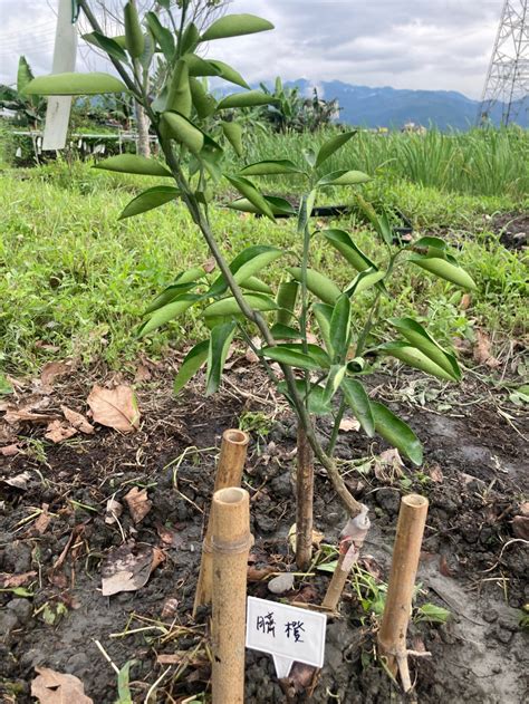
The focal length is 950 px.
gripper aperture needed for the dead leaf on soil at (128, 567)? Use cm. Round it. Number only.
5
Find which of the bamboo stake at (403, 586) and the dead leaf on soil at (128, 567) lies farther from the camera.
dead leaf on soil
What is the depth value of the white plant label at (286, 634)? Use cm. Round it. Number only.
79
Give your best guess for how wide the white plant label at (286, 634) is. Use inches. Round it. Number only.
2
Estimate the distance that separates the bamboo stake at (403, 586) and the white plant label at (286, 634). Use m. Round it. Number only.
0.11
